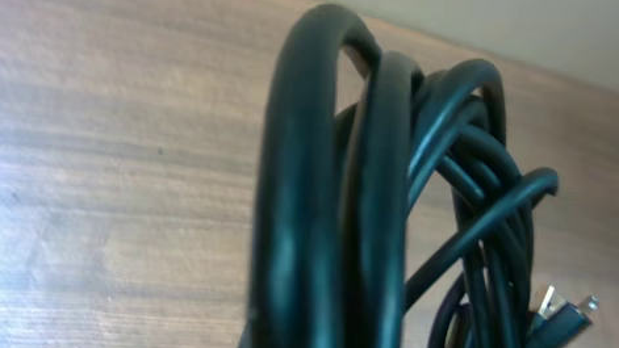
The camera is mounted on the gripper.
Prompt: What is the depth value of the spot at column 209, row 113 in metres? Reply in plain English.
Response: I'd estimate 0.364 metres.

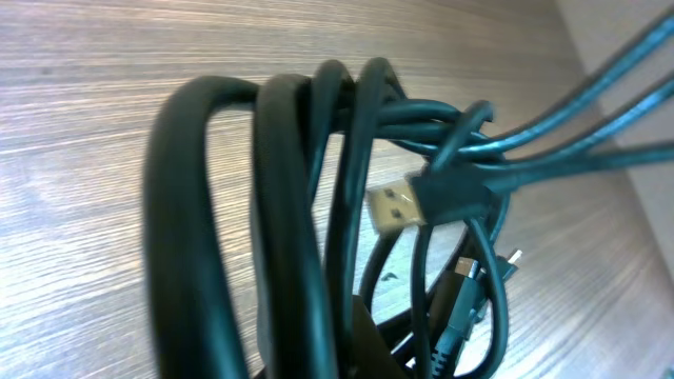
Prompt: What is the depth value of the spot at column 130, row 354 in metres? Reply in plain English.
Response: I'd estimate 0.222 metres.

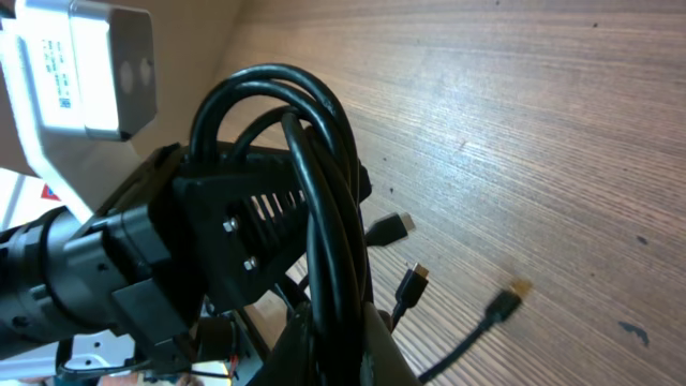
Prompt: What is the depth value of the spot at column 364, row 364 in metres? Reply in plain English.
Response: I'd estimate 0.069 metres.

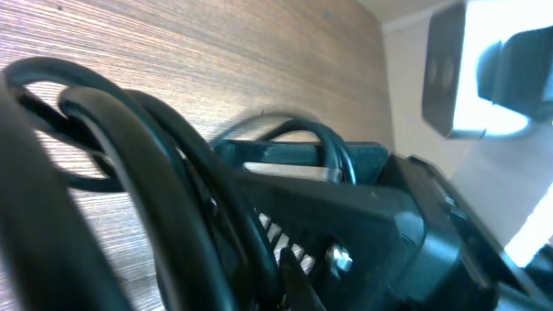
Prompt: What is the depth value of the spot at column 498, row 259 in metres? Reply in plain English.
Response: I'd estimate 0.078 metres.

